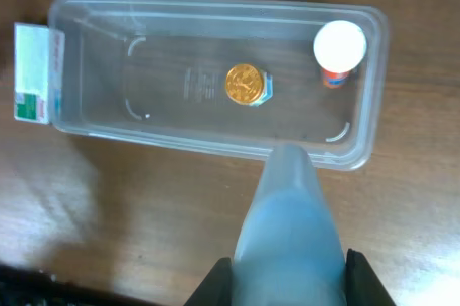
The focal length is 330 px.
### What's the actual width across the white cap?
1.4 inches

### If you stretched a string from the gold lid seen at (245, 80) straight to the white cap seen at (340, 39), how long would it be?
5.1 inches

### The gold lid: how wide?
1.6 inches

### Of the gold lid and the white cap, which is a longer way from the camera?
The gold lid

